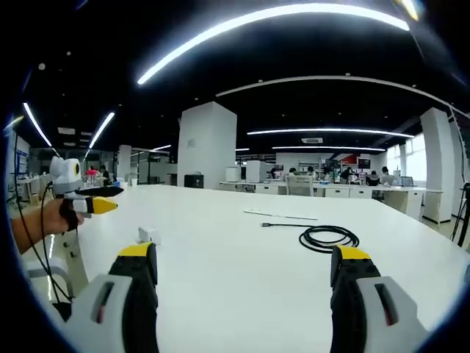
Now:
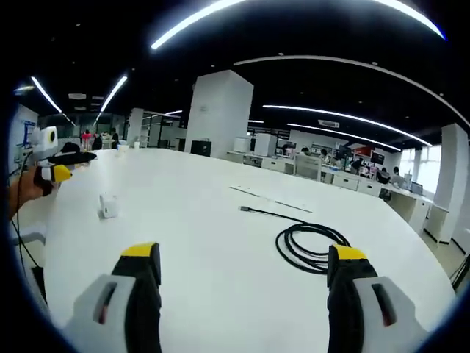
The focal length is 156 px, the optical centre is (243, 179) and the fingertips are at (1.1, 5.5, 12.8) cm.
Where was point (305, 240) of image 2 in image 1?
[321, 237]
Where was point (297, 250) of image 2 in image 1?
[320, 243]
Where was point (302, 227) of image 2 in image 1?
[314, 229]
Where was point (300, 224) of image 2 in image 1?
[312, 228]
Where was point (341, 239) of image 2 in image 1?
[349, 231]
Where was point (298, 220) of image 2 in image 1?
[310, 226]
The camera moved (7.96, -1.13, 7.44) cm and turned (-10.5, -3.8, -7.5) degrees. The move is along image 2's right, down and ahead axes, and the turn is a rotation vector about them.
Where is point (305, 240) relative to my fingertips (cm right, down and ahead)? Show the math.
Match in image 1: (321, 237)
Lens distortion: too large to triangulate
Depth ≈ 27.1 cm
Right of the camera ≈ 12.2 cm
Down from the camera ≈ 11.8 cm
From the fingertips = (right, down, depth) − fingertips = (12.2, 11.8, 27.1) − (1.1, 5.5, 12.8) = (11.1, 6.3, 14.3) cm
Between the fingers? no
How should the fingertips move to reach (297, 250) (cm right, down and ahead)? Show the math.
Match in image 1: (320, 243)
Lens distortion: too large to triangulate
Depth ≈ 23.8 cm
Right of the camera ≈ 9.4 cm
Down from the camera ≈ 12.1 cm
From the fingertips = (right, down, depth) − fingertips = (9.4, 12.1, 23.8) − (1.1, 5.5, 12.8) = (8.3, 6.6, 11.0) cm
Between the fingers? no
